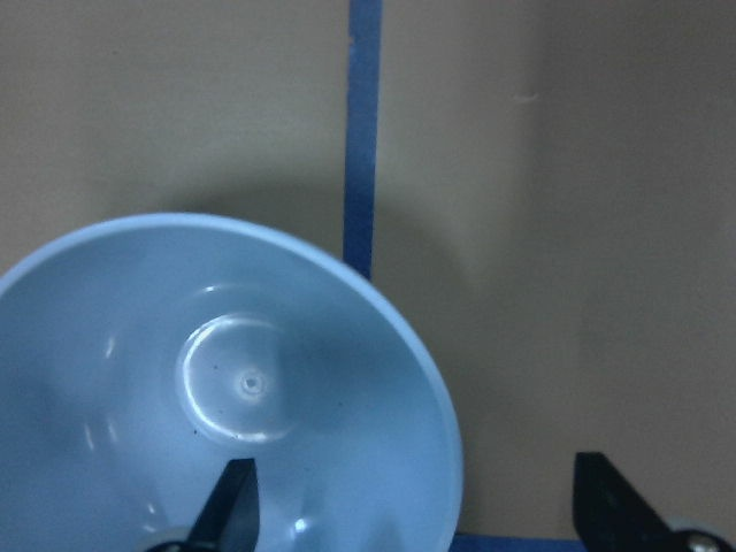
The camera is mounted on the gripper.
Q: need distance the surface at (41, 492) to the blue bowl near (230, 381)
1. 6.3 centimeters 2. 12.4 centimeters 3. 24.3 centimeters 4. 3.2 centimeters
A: 1
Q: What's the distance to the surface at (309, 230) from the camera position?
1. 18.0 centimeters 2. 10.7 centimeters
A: 1
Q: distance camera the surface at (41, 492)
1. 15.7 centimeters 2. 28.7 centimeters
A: 1
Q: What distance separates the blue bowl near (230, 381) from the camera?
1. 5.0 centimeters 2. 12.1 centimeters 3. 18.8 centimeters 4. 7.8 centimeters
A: 3
